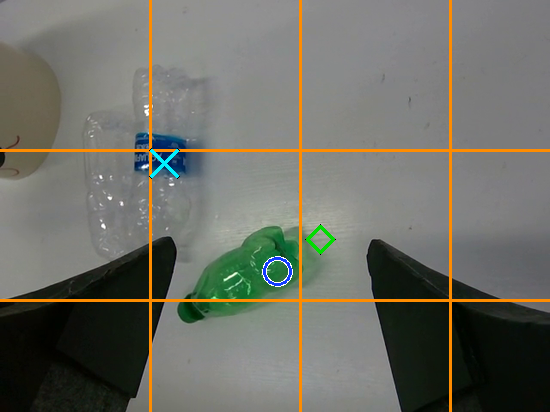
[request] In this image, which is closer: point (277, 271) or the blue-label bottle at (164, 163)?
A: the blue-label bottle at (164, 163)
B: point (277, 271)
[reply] B
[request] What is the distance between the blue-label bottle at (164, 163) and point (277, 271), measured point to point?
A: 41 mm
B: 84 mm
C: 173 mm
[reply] C
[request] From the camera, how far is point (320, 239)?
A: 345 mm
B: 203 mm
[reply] A
